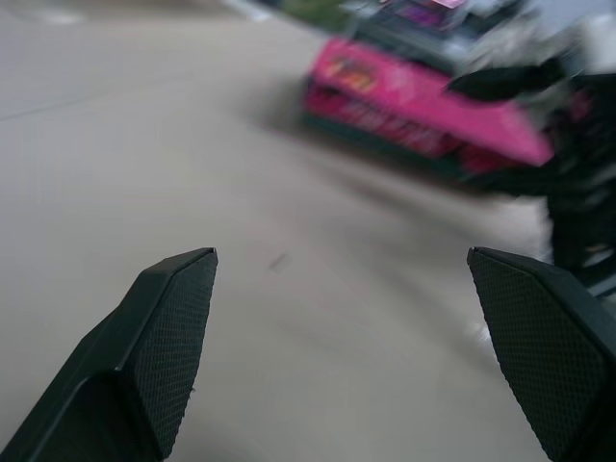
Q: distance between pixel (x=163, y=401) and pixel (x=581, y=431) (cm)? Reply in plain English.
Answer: The Euclidean distance from pixel (x=163, y=401) to pixel (x=581, y=431) measures 7.0 centimetres.
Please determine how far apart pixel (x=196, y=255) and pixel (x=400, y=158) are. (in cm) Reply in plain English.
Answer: The distance from pixel (x=196, y=255) to pixel (x=400, y=158) is 30.9 centimetres.
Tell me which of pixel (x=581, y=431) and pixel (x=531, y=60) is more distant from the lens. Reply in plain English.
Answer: In this photo, of pixel (x=581, y=431) and pixel (x=531, y=60), the more distant one is pixel (x=531, y=60).
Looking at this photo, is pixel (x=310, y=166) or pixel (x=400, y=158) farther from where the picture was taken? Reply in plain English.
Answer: Comparing pixel (x=310, y=166) with pixel (x=400, y=158), the object at greater depth is pixel (x=400, y=158).
